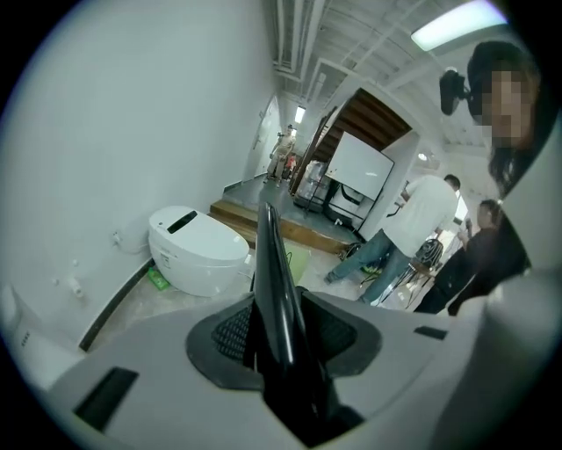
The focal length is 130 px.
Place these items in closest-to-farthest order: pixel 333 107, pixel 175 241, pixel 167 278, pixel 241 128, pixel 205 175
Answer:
pixel 175 241 < pixel 167 278 < pixel 205 175 < pixel 241 128 < pixel 333 107

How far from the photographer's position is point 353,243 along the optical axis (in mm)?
2064

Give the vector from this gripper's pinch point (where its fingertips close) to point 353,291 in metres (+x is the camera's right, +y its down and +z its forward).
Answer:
(0.929, 0.804, 1.444)

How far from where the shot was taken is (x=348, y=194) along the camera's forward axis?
272.6 cm

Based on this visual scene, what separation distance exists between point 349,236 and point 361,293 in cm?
120.3

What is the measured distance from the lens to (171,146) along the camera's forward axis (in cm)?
68.7

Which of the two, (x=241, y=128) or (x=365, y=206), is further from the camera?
(x=365, y=206)

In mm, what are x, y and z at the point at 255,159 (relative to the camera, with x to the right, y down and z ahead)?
(-708, -1755, 3166)

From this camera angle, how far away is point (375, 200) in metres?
2.42

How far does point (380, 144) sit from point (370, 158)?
80.7 cm

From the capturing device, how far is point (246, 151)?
2312 millimetres

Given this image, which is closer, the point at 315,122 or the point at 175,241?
the point at 175,241

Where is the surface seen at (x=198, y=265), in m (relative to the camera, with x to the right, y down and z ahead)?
(-0.480, 0.217, 0.655)

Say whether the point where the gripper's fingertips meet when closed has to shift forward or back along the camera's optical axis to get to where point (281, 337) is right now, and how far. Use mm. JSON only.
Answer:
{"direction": "back", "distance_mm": 37}

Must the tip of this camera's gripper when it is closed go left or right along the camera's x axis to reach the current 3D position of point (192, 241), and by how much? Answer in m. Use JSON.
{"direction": "left", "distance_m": 0.528}

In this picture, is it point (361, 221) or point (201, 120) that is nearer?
point (201, 120)

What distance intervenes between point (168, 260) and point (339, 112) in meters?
3.38

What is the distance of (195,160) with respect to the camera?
1038mm

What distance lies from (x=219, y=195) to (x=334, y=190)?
97.35 inches

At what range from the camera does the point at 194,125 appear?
0.80 m

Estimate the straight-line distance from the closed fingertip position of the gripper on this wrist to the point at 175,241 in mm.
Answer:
771

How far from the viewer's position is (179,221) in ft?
2.28

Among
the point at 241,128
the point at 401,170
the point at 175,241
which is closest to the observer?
the point at 175,241

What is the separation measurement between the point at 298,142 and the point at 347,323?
16.813 feet

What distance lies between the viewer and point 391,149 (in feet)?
7.20

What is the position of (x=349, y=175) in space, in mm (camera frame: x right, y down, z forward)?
(1254, -983, 2253)

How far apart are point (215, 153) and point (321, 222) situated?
2.13 meters
